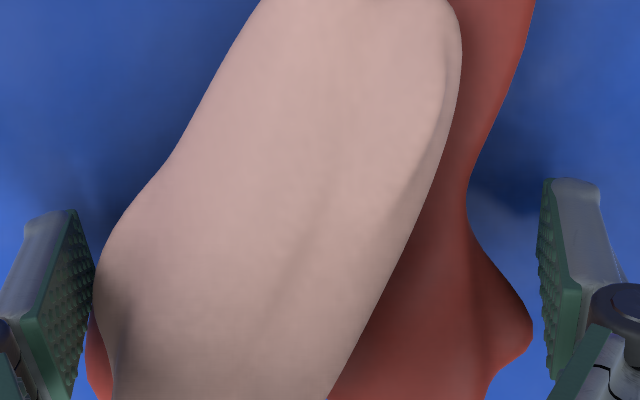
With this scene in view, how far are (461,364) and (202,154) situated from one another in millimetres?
76

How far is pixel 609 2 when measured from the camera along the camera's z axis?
140 mm

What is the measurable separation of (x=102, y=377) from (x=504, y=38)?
0.416 ft

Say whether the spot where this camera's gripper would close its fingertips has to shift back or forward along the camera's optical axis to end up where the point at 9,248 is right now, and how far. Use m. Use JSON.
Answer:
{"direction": "forward", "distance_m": 0.021}

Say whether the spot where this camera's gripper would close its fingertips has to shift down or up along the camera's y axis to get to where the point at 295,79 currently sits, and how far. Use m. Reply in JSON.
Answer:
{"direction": "up", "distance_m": 0.033}

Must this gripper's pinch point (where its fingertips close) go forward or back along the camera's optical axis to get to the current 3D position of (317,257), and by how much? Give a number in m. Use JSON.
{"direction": "back", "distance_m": 0.043}

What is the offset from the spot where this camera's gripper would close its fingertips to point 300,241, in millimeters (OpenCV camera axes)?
(-1, -2, -45)

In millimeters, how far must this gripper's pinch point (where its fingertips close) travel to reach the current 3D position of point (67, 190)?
74

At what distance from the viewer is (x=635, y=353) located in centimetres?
9.7

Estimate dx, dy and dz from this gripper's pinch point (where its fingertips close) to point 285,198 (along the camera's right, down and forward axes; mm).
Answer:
(-3, -10, -47)

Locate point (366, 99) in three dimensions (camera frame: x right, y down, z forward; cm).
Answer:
(0.9, -1.9, 10.9)

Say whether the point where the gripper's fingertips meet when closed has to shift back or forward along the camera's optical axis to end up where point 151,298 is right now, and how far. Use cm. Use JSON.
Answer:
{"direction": "back", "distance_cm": 3.5}

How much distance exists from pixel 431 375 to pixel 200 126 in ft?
0.257

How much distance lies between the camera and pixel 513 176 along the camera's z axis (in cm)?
16.3

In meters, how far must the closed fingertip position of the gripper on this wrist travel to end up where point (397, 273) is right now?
0.033

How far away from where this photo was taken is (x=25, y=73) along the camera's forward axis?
0.500 feet

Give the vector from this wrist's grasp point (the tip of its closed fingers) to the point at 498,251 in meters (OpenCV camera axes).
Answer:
(0.058, 0.006, 0.017)

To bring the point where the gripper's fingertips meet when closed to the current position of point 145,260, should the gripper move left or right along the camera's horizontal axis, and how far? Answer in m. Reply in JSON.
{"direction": "left", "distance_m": 0.036}

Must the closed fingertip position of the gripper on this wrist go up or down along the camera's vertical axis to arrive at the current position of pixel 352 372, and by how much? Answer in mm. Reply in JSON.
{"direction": "down", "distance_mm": 32}

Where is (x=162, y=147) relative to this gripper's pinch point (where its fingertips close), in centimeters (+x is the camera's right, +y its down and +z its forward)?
(-4.1, -2.5, 0.4)
